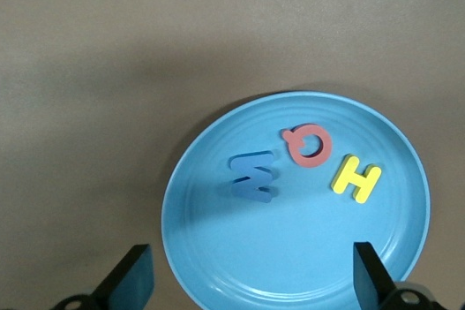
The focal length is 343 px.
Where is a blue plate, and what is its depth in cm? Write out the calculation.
Pixel: (292, 264)
Endpoints: (161, 212), (430, 212)
Size in the image = 430 − 161 = 269 px
Actual size ≈ 19.5 cm
Depth = focal length × actual size / size in the image = 343 × 19.5 / 269 = 24.9 cm
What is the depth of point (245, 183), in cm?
25.3
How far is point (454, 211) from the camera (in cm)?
28.3
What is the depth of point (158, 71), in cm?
24.1
